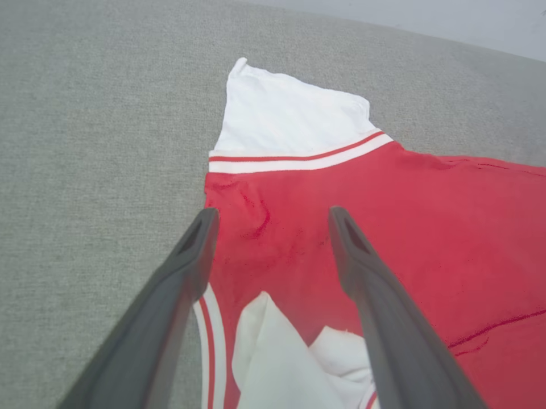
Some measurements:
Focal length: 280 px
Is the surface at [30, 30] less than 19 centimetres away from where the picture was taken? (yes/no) no
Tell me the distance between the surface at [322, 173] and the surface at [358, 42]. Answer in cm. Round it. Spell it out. twenty-two centimetres
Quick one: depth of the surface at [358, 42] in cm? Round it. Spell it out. thirty-four centimetres
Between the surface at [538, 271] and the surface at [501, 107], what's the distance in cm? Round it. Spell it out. twenty-one centimetres
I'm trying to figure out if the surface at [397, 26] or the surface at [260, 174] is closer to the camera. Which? the surface at [260, 174]
